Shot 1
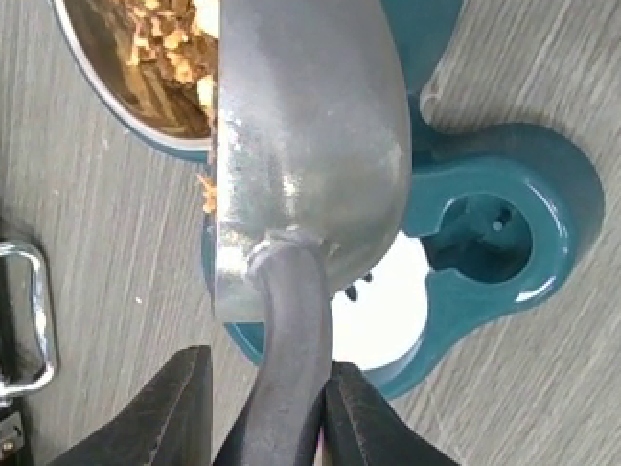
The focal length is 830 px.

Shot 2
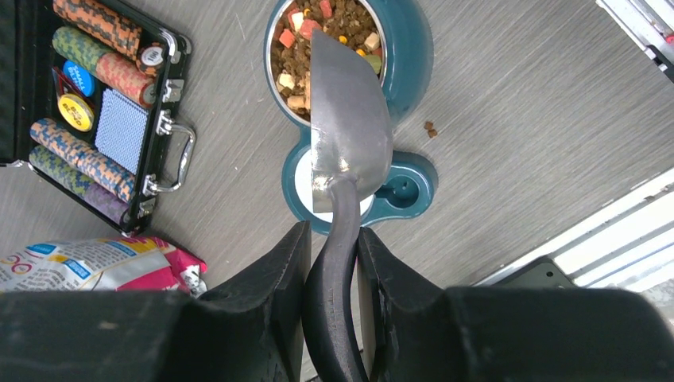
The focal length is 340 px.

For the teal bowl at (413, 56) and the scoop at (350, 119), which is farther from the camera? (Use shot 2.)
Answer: the teal bowl
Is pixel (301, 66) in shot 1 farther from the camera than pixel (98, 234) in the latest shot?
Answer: no
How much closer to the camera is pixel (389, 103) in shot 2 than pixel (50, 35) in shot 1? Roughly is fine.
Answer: 126 mm
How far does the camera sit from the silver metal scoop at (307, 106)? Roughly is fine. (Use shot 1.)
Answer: 152 mm
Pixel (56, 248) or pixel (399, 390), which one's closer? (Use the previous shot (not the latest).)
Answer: pixel (399, 390)
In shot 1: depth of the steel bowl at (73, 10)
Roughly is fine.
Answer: 327 mm
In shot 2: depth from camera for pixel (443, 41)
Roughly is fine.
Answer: 320 mm
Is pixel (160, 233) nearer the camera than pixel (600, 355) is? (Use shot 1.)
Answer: no
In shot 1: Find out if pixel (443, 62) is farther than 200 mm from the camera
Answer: yes
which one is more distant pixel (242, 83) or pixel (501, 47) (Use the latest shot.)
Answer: pixel (242, 83)
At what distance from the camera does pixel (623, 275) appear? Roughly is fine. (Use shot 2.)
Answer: 332 mm
